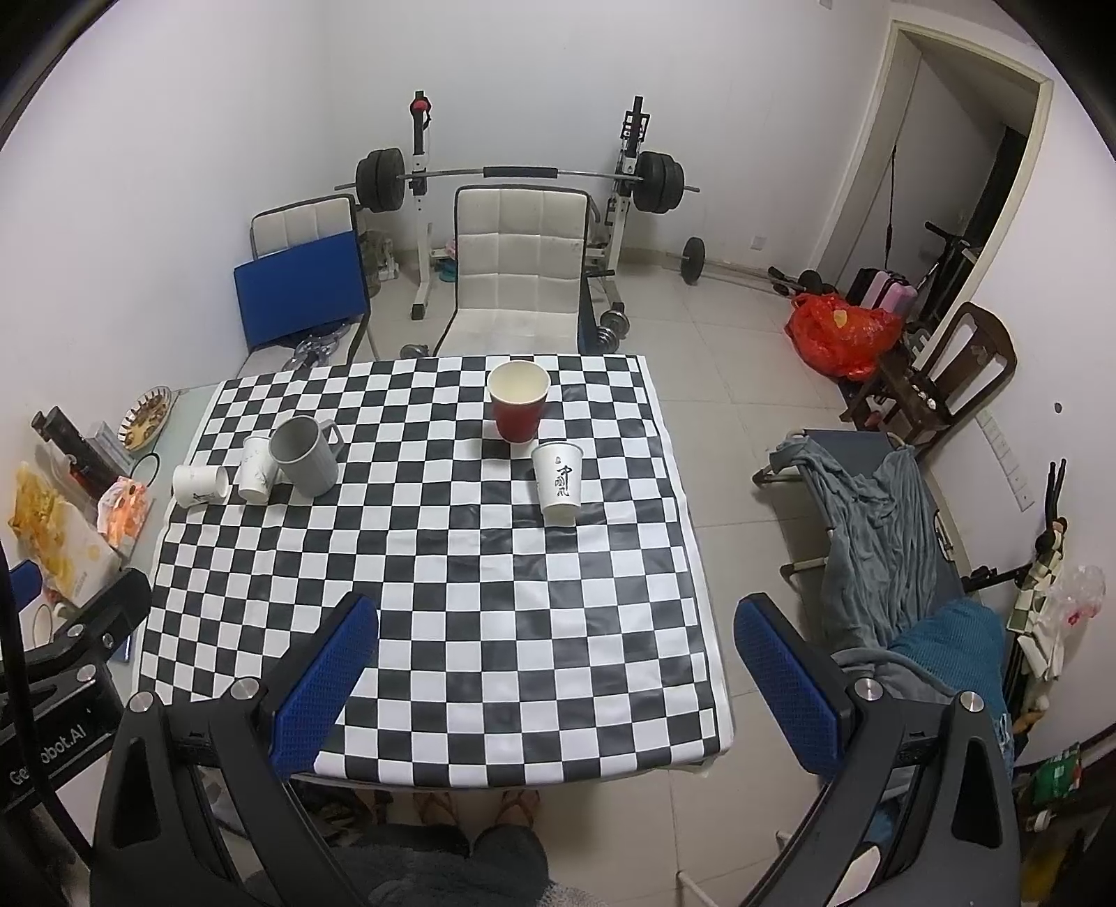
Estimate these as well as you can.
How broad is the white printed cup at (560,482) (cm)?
The real width of the white printed cup at (560,482) is roughly 6.2 centimetres.
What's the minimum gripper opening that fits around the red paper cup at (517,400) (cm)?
A gripper closing on the red paper cup at (517,400) needs an opening of about 7.6 centimetres.
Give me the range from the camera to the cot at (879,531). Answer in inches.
The z-distance from the camera to the cot at (879,531) is 49.7 inches.
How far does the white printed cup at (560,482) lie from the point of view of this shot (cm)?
Relative to the camera, the white printed cup at (560,482) sits at a depth of 59.1 centimetres.
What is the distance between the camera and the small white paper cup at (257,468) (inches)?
The estimated depth of the small white paper cup at (257,468) from the camera is 22.2 inches.
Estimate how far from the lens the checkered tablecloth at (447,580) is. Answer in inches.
The range from the camera to the checkered tablecloth at (447,580) is 22.1 inches.
